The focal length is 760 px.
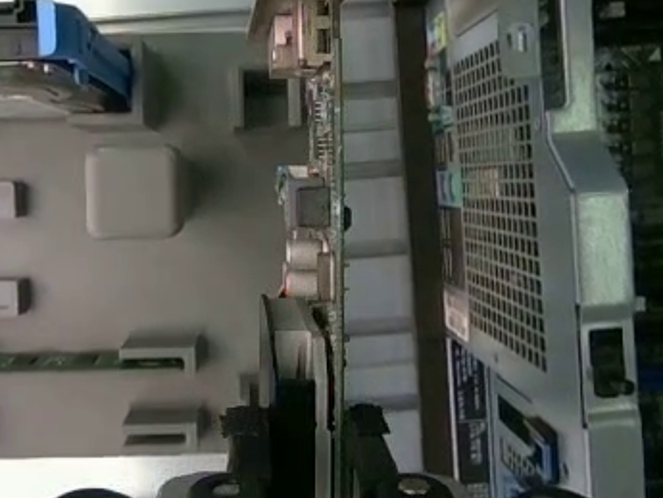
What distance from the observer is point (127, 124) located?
326 millimetres

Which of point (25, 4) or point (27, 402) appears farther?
point (27, 402)

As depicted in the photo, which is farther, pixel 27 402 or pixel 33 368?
pixel 27 402

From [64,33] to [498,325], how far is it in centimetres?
18.7

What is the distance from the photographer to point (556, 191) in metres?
0.226

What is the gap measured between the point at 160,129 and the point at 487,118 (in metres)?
0.162

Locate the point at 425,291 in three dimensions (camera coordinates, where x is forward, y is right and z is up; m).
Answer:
(0.371, 0.045, -0.020)

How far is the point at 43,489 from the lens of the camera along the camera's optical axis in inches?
14.94

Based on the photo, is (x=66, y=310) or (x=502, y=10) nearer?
(x=502, y=10)

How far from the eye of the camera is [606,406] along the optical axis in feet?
0.736

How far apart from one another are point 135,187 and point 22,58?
0.165 feet

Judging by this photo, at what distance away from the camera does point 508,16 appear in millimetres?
225

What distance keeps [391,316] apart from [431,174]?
0.247 feet

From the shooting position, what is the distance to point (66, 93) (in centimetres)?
25.6

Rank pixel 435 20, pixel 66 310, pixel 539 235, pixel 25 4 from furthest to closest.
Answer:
pixel 66 310 → pixel 435 20 → pixel 539 235 → pixel 25 4

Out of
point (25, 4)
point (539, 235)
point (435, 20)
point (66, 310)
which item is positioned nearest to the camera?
point (25, 4)

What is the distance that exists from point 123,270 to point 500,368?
18.4 cm

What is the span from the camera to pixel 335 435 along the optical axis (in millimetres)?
146

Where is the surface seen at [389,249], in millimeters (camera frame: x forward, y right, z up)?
(385, 28, 0)

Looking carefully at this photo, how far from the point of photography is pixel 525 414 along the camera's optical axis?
0.901 feet

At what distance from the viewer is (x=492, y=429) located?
37.8cm

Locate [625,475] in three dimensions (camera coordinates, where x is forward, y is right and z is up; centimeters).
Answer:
(22.6, 8.3, -6.4)

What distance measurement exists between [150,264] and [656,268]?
244 mm
